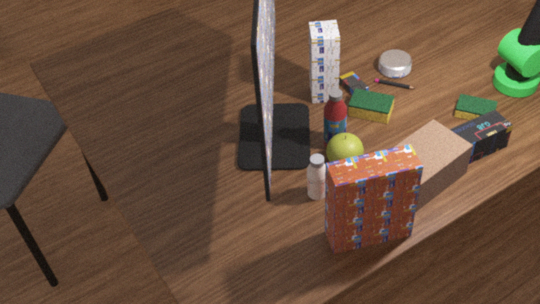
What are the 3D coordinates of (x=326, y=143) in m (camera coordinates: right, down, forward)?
(0.132, -0.020, 1.472)

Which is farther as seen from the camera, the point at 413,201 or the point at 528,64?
the point at 528,64

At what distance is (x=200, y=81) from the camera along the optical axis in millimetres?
1676

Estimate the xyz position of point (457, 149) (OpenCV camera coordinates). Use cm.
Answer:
(39.8, -0.6, 133.1)

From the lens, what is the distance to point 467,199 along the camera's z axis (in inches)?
53.24

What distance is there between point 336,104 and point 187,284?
1.643 ft

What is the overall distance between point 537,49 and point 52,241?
1.707 meters

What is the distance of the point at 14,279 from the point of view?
215.4cm

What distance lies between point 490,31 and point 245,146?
791 mm

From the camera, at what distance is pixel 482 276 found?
6.739 feet

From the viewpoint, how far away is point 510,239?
7.039ft

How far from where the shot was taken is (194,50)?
1.770 metres

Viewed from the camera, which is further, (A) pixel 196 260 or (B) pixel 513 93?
(B) pixel 513 93

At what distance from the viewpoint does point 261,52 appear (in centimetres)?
107.3

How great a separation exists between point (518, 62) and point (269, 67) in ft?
2.068

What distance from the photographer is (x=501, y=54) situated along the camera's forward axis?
1.544 metres

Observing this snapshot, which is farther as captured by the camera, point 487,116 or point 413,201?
point 487,116
